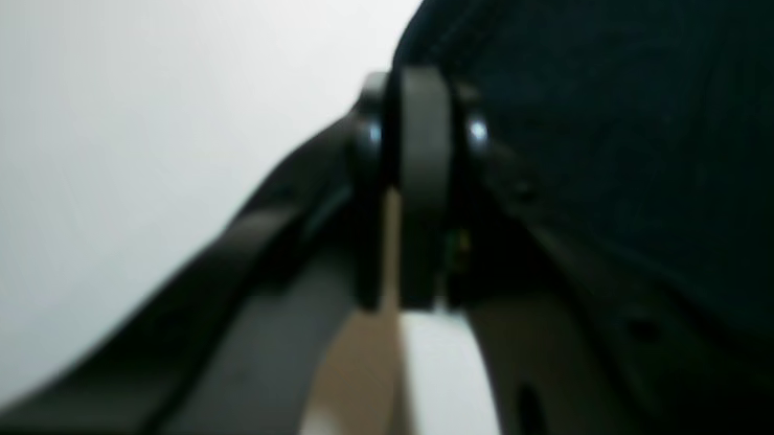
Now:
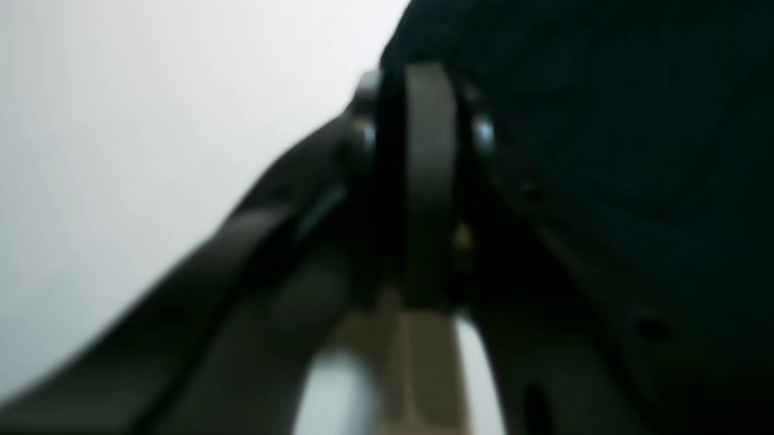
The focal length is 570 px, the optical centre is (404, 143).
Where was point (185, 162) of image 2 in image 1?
hidden
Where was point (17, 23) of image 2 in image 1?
[210, 108]
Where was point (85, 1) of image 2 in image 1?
[257, 87]
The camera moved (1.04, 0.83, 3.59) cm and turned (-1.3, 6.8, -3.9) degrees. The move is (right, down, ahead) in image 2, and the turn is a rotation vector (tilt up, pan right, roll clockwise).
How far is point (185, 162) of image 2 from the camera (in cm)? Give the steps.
Same point in image 1: hidden, so can't triangulate
Estimated depth: about 13.2 cm
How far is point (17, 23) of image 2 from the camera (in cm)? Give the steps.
Same point in image 1: (210, 108)
Lens distortion: small
Without the rotation = (210, 108) rotated by (1.3, -6.8, 3.9) degrees = (134, 77)
Shift in x = 134 - 17 = 117 px
Pixels from centre = 134 - 404 = -270 px
Depth = (focal length * move right - pixels from centre * move ahead) / shift = (570 * 1.04 - (-270) * 3.59) / 117 = (592.8 - (-969.3)) / 117 = 1562.1 / 117 = 13.4 cm
